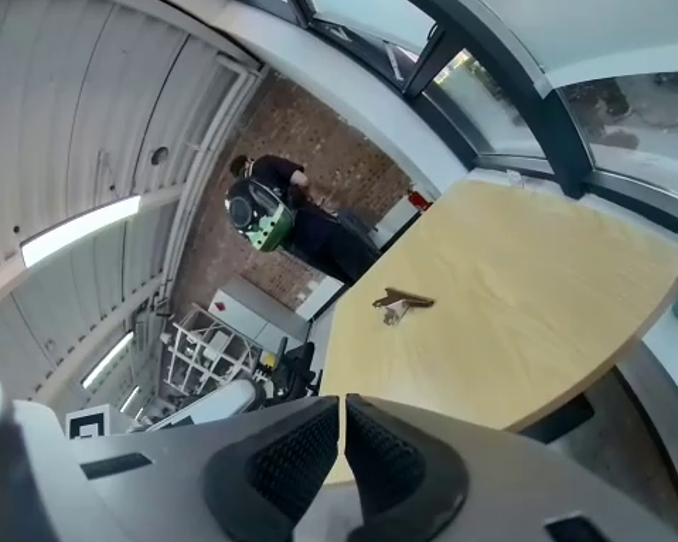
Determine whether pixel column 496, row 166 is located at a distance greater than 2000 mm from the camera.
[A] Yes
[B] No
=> B
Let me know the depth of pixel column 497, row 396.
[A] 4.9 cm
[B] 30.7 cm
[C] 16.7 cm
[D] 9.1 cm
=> C
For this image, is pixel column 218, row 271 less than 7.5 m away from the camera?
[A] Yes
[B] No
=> A
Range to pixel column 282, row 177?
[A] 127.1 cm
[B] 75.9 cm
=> A
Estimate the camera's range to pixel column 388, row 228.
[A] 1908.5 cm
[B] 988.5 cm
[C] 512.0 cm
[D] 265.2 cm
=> D
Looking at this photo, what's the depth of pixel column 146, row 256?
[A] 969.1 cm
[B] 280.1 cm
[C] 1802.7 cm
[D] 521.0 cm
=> B
